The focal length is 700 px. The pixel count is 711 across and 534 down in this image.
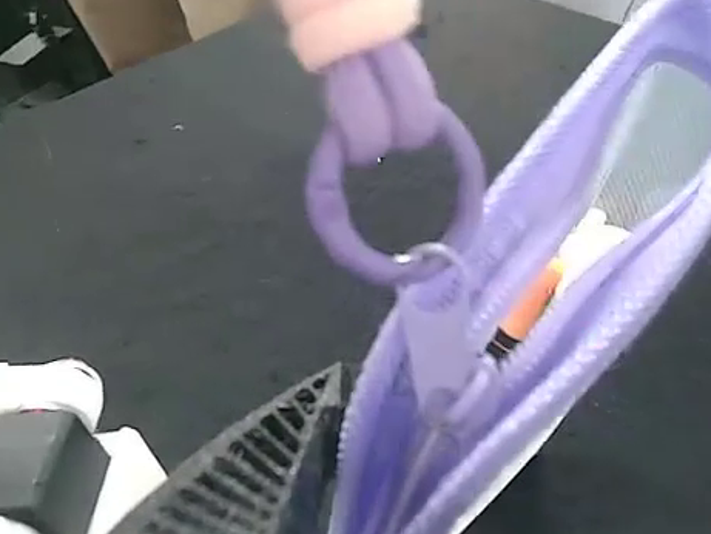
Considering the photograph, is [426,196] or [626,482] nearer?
[626,482]

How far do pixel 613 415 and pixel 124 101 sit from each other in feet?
1.624

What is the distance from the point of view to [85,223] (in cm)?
50.1

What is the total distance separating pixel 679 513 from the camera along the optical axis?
10.85 inches

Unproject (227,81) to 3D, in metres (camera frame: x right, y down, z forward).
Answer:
(-0.113, -0.164, 0.618)

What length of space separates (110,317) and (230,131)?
19.5cm

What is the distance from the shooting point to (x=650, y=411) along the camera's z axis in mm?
310

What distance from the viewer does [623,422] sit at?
30.8 centimetres

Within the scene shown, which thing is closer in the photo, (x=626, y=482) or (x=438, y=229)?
(x=626, y=482)

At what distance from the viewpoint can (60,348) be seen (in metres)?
0.414

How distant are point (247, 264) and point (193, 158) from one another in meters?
0.141

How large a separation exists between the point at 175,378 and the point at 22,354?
0.103 metres

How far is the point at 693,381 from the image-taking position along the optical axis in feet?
1.035

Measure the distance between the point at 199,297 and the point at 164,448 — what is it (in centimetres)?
10.3

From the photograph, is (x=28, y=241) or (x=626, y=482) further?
(x=28, y=241)

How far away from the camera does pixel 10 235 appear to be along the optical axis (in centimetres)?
50.6

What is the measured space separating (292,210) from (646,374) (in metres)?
0.248

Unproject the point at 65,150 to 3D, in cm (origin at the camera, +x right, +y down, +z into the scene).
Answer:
(-23.5, -9.5, 57.9)

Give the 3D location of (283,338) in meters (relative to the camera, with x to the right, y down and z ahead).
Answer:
(-0.040, 0.039, 0.385)

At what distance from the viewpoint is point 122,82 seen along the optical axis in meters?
0.652

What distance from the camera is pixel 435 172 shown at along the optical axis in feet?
1.540
